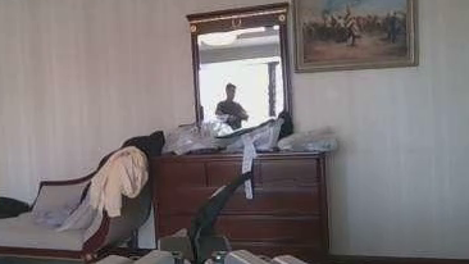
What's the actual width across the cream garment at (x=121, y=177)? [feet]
~1.0 feet
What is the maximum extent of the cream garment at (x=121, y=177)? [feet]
~1.6 feet
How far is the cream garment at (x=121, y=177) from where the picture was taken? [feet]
~10.8 feet
